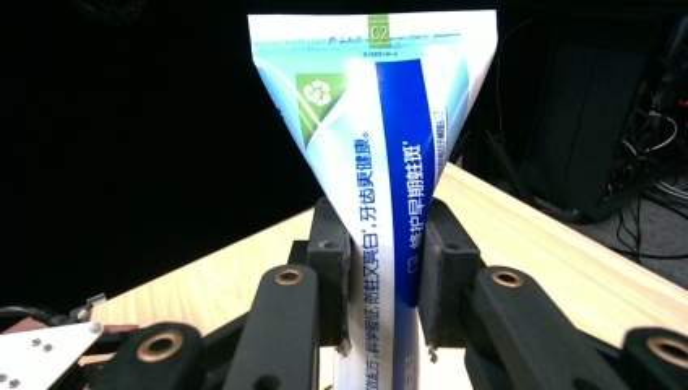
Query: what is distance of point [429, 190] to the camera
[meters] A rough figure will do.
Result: 0.08
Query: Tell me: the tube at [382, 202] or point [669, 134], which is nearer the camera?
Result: tube at [382, 202]
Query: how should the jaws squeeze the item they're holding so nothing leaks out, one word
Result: Gently
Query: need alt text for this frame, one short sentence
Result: A black two-jaw gripper holds a blue and white toothpaste tube over a light wood table.
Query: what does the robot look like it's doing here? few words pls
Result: Gripping a toothpaste tube
